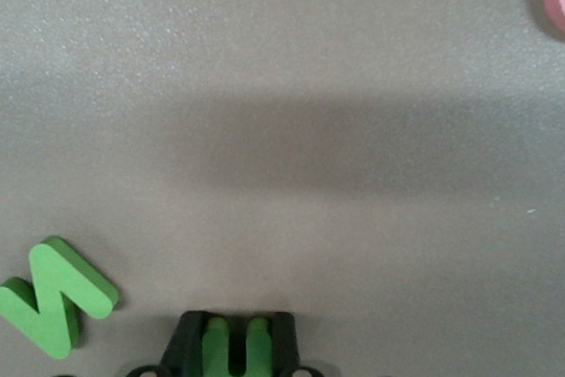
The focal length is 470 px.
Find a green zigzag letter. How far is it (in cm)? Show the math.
Pixel: (40, 310)
Endpoints: (23, 332), (87, 264)
Apparent size = sqrt((87 - 23)**2 + (332 - 264)**2) = 93 px
Actual size ~ 3.1 cm
Distance from the camera = focal length * actual size / apparent size = 470 * 3.1 / 93 = 15.7 cm
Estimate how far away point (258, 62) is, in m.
0.141
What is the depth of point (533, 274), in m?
0.154
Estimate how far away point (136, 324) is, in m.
0.158
